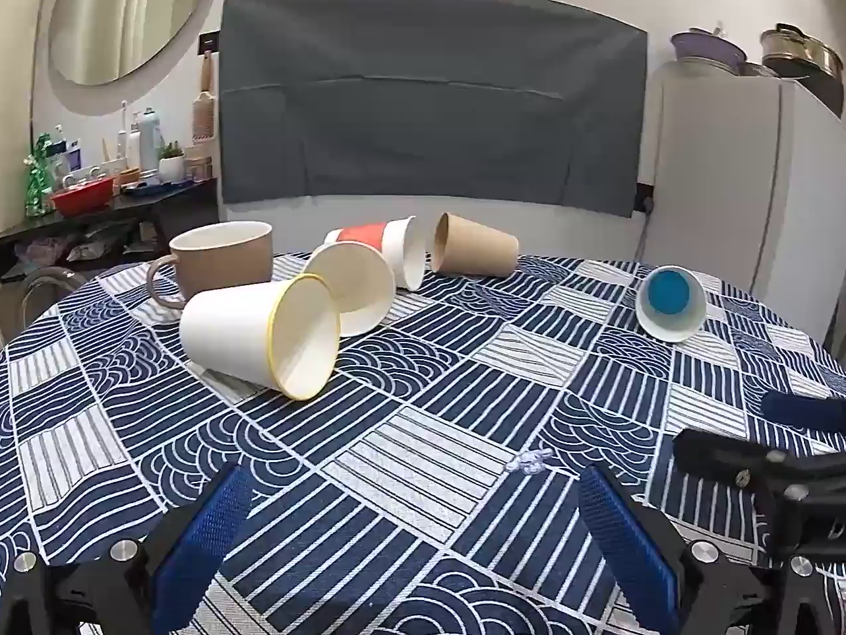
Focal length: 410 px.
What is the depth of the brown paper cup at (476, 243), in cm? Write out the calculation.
Physical span ≈ 5.6 cm
Edges: (473, 274), (479, 224)
Span in the image = √((479 - 473)² + (274 - 224)²) = 50 px
Depth = focal length · physical span / span in the image = 410 · 5.6 / 50 = 45.9 cm
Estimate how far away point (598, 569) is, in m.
0.144
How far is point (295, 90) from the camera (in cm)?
81.2
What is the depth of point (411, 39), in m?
0.778
